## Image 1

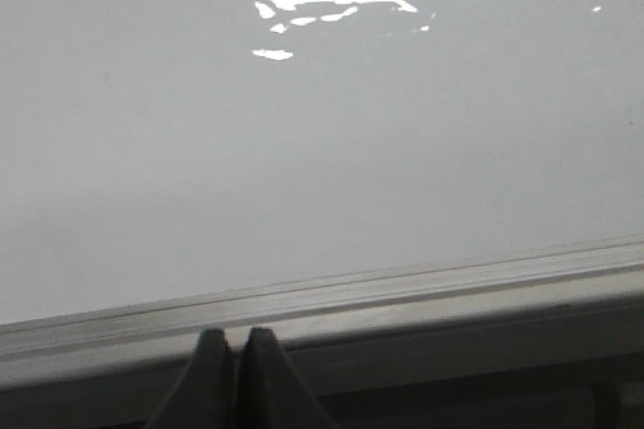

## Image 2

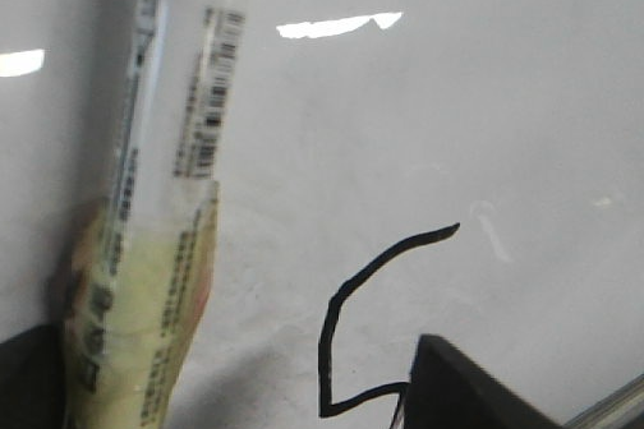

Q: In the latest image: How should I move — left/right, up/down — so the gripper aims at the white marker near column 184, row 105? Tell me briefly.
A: About 0.6 cm to the left and 5.4 cm up.
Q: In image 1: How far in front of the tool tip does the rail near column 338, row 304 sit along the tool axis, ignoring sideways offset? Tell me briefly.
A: 6.9 cm forward.
